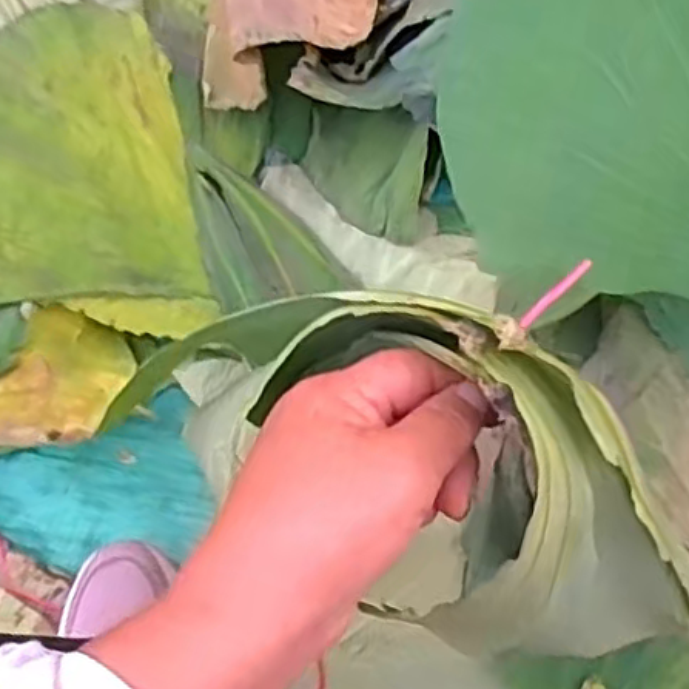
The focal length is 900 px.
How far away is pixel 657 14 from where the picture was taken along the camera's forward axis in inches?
15.29

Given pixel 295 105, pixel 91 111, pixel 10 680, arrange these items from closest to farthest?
pixel 10 680 → pixel 91 111 → pixel 295 105

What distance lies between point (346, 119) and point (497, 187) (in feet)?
1.195

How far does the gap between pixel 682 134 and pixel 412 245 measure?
0.438 metres

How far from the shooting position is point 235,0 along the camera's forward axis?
31.36 inches

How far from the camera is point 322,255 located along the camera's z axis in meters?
0.800

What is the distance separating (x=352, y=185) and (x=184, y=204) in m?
0.154

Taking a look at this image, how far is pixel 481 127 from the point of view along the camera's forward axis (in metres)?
0.513

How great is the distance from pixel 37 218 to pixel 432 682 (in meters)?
0.465

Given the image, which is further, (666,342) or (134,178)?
(134,178)

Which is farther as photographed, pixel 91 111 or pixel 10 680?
pixel 91 111

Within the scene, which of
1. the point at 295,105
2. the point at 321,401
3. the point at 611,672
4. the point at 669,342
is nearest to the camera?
the point at 321,401

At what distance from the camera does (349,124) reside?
0.855 metres

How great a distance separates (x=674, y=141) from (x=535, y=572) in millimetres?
200

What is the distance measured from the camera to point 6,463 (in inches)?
30.70

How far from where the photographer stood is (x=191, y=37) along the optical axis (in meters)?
0.874

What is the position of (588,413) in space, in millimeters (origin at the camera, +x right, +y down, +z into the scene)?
(82, 23, 297)

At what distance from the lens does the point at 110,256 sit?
0.751 metres

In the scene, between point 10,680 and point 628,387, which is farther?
point 628,387

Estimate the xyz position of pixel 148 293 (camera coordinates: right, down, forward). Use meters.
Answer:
(-0.159, -0.042, 0.762)

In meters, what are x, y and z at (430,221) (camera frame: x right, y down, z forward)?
(0.078, -0.111, 0.805)

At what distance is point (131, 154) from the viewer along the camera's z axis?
773mm

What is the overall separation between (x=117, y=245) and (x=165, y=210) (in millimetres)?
52
